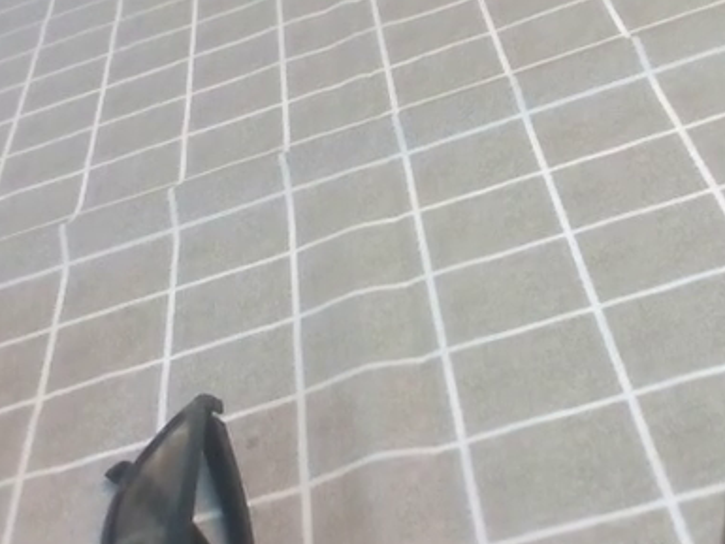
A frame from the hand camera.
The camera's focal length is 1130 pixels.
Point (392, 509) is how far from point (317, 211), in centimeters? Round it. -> The distance is about 16 centimeters.
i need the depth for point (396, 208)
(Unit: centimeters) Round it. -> Looks like 43 centimeters.
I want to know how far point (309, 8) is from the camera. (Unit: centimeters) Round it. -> Its depth is about 60 centimeters.
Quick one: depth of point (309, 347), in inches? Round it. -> That's 15 inches.
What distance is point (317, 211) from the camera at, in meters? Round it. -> It's 0.44 meters away.
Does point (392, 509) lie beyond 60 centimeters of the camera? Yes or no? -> No
